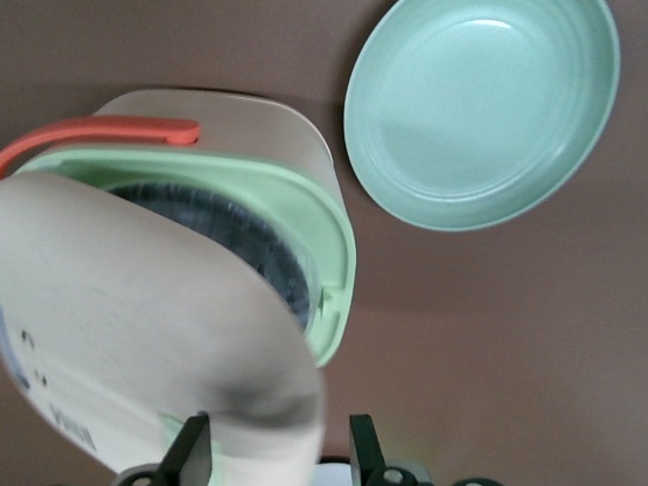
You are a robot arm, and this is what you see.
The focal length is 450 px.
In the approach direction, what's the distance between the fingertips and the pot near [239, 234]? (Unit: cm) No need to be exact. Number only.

7

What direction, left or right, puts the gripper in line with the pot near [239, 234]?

left

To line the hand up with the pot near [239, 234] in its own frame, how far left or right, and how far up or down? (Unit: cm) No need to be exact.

left: 3 / up: 6

